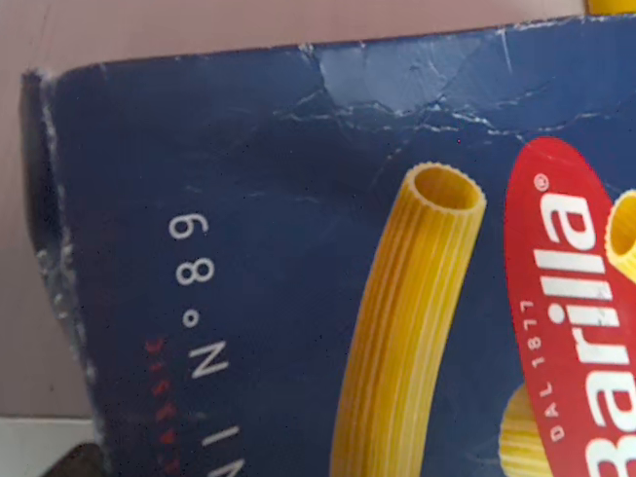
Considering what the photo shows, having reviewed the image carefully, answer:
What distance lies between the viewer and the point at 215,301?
112 millimetres

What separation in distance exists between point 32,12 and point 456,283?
20.3 cm

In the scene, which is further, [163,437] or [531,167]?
[531,167]

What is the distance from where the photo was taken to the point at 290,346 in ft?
0.374

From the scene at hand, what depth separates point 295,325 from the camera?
0.115 meters

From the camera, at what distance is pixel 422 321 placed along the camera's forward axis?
119mm

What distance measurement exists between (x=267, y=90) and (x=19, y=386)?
150mm

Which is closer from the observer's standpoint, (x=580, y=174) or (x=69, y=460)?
(x=69, y=460)

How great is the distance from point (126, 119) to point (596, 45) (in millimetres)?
106

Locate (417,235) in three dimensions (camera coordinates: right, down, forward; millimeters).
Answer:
(19, -1, 122)

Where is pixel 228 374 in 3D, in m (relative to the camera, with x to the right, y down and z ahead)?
(-0.013, 0.019, 0.112)

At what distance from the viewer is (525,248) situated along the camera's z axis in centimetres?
12.9

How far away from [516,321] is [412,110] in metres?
0.043

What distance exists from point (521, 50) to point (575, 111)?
1.8 cm

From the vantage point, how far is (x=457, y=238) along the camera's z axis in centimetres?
12.4

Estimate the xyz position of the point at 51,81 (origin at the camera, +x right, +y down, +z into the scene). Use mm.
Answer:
(-42, -25, 113)

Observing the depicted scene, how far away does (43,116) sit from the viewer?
0.112m

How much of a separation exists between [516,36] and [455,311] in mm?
60

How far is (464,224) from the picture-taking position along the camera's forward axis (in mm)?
125

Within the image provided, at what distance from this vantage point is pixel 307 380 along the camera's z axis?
0.114m

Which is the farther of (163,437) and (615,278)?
(615,278)
